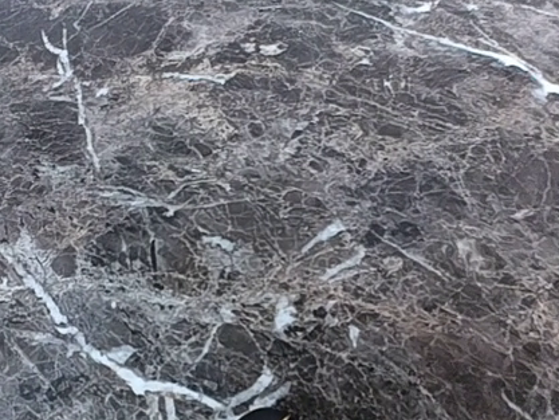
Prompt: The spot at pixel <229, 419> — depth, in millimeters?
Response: 173 mm

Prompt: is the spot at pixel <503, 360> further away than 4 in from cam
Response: yep

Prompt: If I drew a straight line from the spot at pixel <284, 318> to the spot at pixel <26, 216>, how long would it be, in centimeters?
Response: 15.6 cm

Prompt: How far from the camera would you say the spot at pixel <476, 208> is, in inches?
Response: 8.2 in

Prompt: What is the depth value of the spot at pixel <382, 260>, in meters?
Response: 0.200 m

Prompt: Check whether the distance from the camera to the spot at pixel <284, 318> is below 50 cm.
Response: yep

